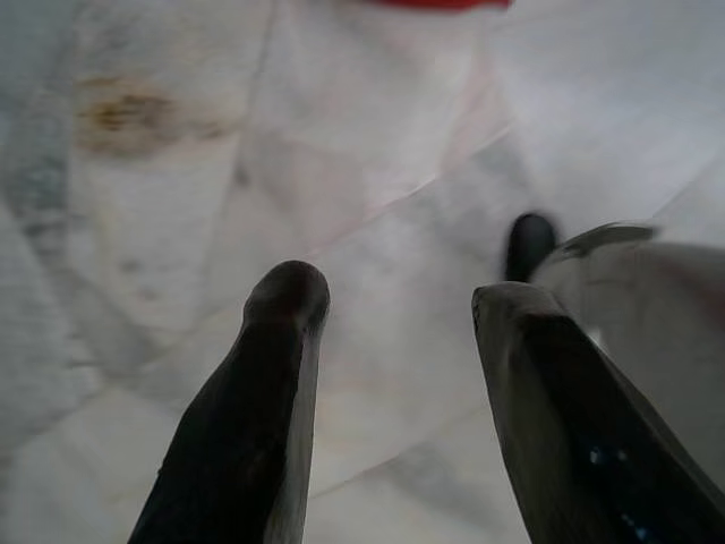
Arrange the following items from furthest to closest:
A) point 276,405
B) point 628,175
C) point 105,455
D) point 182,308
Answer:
point 105,455 > point 182,308 > point 628,175 > point 276,405

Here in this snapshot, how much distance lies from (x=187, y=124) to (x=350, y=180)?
0.236m

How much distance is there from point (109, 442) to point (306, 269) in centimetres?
89.0

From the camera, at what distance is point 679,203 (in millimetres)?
549

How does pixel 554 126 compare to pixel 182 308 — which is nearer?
pixel 554 126

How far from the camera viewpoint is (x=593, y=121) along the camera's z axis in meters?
0.550

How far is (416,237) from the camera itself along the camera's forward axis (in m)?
0.599

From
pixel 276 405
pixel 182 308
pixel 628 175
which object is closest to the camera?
pixel 276 405

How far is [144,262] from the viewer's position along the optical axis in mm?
675

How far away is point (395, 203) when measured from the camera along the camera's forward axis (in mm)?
595

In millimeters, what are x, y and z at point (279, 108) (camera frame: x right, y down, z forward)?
(-113, -212, 597)

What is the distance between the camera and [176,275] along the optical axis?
66.3 centimetres

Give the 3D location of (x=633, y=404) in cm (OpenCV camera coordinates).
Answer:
(3.6, 1.8, 6.1)

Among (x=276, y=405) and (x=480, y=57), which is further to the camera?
(x=480, y=57)

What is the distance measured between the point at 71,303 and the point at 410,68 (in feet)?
2.148

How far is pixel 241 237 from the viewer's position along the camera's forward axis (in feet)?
2.065

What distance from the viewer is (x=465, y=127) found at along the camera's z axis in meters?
0.571

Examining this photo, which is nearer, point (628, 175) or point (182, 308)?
point (628, 175)

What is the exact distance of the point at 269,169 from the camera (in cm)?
61.0

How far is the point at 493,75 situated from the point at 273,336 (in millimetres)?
571

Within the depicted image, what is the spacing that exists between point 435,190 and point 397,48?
18.2 cm

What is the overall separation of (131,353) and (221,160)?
36.6 centimetres

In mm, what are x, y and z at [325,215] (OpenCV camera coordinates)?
(-53, -73, 609)
